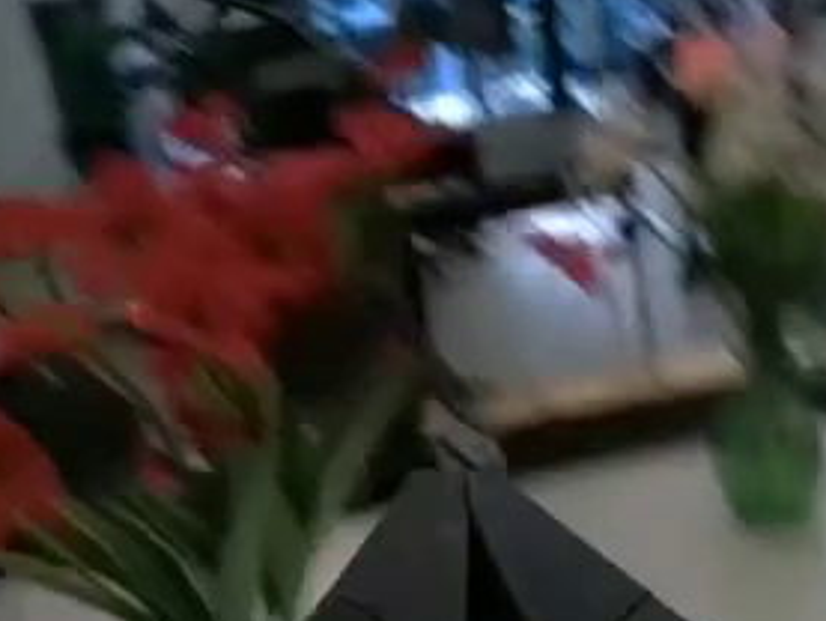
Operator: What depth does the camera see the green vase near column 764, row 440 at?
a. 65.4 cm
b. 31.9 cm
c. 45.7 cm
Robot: a
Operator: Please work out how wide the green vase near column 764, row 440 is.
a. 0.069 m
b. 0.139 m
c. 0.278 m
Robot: a
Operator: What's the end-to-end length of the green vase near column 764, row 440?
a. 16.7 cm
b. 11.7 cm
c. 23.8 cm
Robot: b
